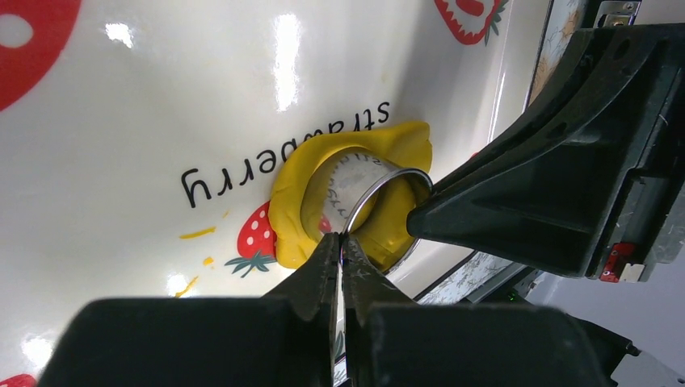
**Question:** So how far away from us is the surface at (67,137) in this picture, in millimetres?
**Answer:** Roughly 103mm.

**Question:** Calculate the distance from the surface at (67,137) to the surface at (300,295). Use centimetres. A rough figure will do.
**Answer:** Roughly 9cm.

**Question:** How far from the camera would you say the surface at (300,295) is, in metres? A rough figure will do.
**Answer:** Roughly 0.08m.

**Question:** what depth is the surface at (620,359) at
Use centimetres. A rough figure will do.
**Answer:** Roughly 35cm.

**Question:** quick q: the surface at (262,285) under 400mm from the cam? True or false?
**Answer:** True.

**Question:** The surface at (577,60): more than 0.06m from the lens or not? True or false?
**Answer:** True.

